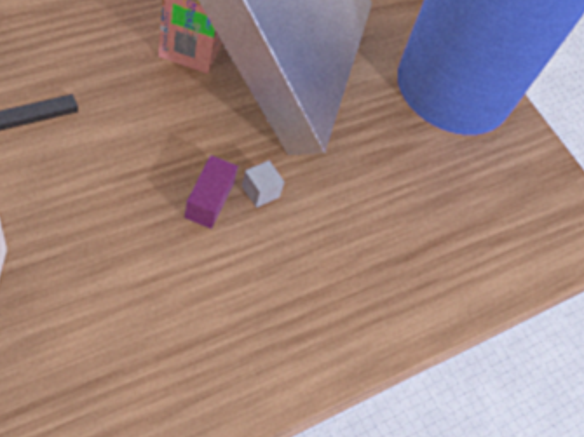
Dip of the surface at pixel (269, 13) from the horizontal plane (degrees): 56°
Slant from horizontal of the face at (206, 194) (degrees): 0°
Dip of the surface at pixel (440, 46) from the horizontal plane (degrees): 88°
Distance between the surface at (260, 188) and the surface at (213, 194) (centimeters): 4 cm
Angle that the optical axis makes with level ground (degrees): 57°
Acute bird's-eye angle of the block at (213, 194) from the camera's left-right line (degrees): 71°
